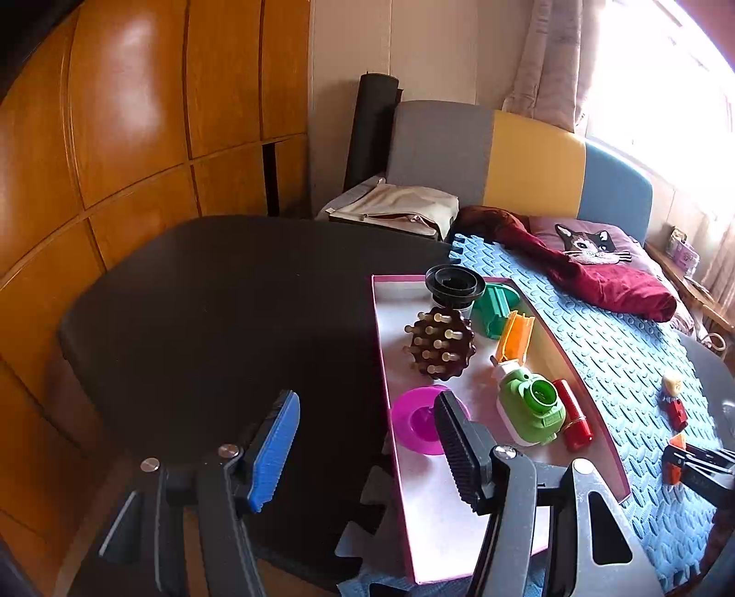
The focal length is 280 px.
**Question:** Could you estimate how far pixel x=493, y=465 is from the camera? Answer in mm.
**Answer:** Pixel x=493, y=465 sits about 70 millimeters away.

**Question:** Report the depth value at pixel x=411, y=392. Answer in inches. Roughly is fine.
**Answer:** It's about 7 inches away.

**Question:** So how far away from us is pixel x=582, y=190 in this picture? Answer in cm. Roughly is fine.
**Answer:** It's 72 centimeters away.

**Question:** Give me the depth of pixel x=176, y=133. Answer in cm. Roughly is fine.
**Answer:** Its depth is about 55 centimeters.

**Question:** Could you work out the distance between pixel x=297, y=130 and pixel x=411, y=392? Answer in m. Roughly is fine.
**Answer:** approx 1.37 meters

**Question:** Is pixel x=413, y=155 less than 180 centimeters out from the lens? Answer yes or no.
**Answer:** yes

